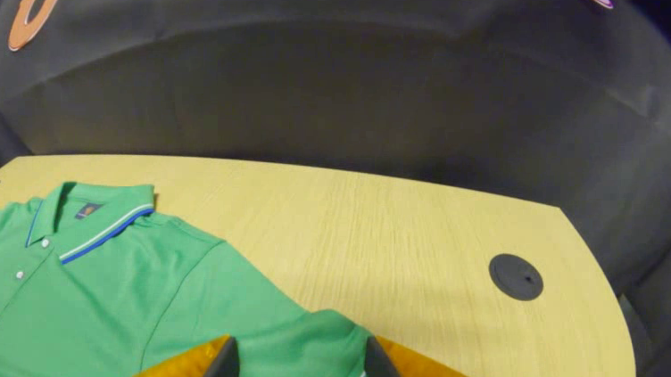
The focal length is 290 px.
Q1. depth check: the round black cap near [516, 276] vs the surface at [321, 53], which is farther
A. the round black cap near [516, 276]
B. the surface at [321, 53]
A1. B

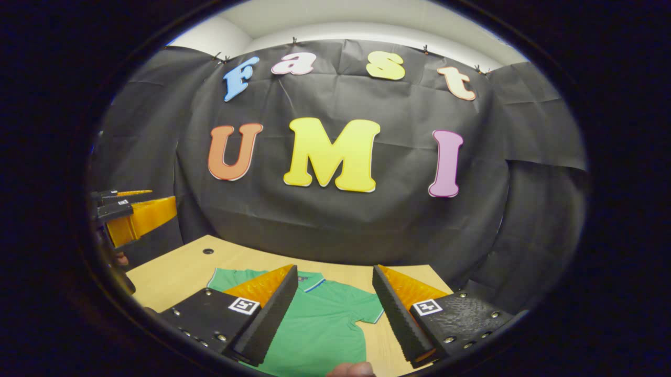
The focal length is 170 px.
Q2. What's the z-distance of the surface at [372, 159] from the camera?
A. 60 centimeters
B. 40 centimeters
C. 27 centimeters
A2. A

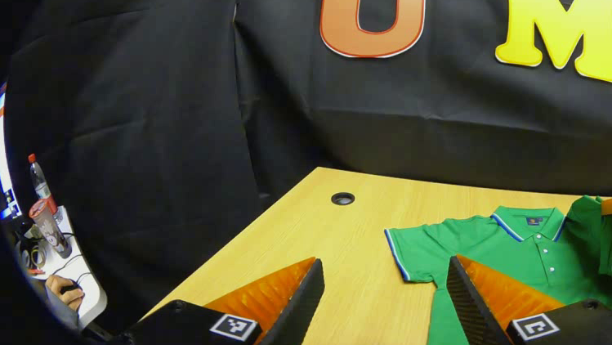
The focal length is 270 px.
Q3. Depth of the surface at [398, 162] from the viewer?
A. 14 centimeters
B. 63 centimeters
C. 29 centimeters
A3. B

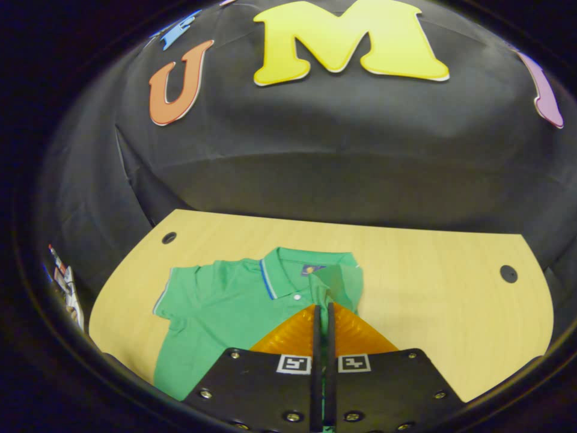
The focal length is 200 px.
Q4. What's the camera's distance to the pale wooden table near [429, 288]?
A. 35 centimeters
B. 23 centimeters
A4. B

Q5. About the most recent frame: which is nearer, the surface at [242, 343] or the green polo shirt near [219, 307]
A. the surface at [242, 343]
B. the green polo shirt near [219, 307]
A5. A

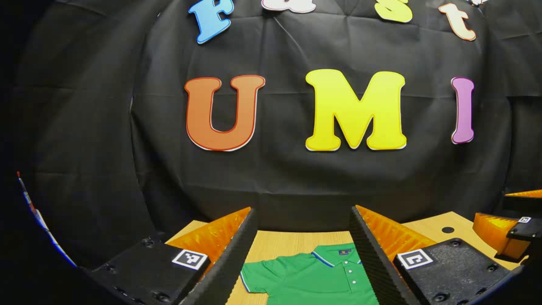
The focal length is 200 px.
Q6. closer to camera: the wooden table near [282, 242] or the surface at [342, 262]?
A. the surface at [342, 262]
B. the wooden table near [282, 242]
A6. A

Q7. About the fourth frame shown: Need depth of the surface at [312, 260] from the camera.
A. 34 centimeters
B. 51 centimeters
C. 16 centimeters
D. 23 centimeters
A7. A

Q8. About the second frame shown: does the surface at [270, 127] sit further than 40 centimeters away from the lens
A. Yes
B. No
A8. A

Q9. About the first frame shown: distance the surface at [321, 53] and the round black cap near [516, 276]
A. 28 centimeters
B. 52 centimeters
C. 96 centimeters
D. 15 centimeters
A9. A

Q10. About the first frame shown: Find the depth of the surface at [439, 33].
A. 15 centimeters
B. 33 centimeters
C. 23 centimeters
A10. C

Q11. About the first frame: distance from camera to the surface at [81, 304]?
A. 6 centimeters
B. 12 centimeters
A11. B

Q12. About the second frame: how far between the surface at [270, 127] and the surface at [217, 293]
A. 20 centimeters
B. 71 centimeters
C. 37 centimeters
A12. B

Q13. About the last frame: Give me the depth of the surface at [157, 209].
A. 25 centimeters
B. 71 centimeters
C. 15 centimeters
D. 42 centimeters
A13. B

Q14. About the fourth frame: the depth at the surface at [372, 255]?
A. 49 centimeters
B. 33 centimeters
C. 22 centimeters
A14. B

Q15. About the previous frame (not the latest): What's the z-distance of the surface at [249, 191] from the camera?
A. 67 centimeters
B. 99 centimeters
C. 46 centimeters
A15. C

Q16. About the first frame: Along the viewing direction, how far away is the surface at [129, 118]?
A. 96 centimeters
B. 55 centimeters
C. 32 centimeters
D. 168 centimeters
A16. C

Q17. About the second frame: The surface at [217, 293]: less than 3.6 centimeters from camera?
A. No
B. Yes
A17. A

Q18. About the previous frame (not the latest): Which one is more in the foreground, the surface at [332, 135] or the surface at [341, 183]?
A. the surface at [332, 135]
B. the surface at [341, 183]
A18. A

